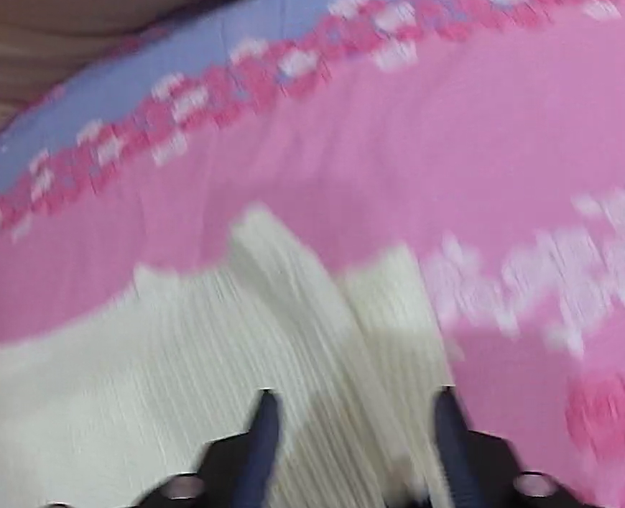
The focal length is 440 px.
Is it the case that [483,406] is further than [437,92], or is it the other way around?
[437,92]

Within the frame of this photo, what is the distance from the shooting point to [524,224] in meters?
0.21

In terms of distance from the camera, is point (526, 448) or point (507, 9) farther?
point (507, 9)

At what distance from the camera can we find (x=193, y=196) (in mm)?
305

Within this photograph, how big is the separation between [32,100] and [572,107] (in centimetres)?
79.3

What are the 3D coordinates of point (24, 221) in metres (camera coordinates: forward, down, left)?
(0.396, -0.040, 0.304)

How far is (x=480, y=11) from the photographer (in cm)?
31.7

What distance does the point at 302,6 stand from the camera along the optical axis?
40.7 centimetres

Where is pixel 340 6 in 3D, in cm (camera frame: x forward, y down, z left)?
(38.3, -24.1, -2.1)

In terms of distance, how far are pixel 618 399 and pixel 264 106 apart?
0.31 m

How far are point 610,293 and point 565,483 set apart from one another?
90 mm

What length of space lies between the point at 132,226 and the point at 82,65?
1.526 ft

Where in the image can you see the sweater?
[100, 442]

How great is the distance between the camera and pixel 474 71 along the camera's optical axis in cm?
28.1

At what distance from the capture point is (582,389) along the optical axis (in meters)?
0.16

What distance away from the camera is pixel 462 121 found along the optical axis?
0.847ft

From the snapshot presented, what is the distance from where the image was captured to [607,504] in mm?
128

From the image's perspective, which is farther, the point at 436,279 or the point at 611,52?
the point at 611,52
